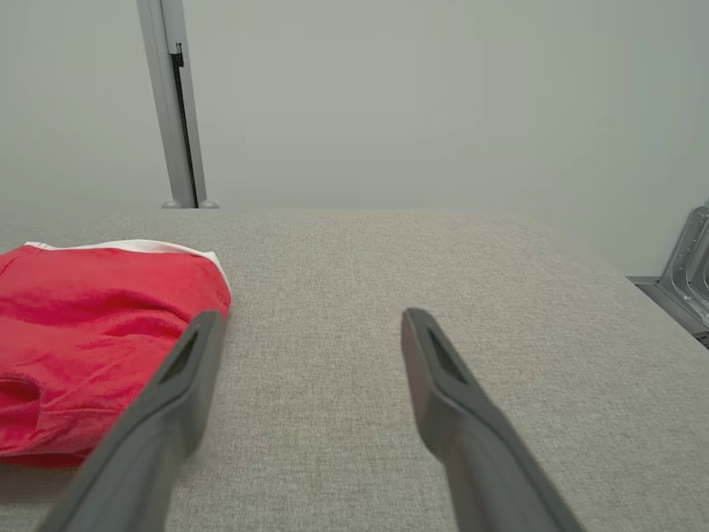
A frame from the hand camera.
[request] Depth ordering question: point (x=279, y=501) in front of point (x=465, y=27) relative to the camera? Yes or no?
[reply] yes
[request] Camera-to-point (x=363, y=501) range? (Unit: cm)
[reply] The depth of point (x=363, y=501) is 20 centimeters.
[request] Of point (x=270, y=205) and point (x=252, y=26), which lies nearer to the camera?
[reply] Looking at point (x=270, y=205) and point (x=252, y=26), what sits nearer the lens is point (x=252, y=26).
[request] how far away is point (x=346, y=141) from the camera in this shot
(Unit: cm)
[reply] The camera is separated from point (x=346, y=141) by 79 centimeters.
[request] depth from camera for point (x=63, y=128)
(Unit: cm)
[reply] Point (x=63, y=128) lies at roughly 72 centimeters from the camera.
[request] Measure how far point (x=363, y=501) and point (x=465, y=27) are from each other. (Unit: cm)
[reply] The straight-line distance between point (x=363, y=501) and point (x=465, y=27) is 72 centimeters.
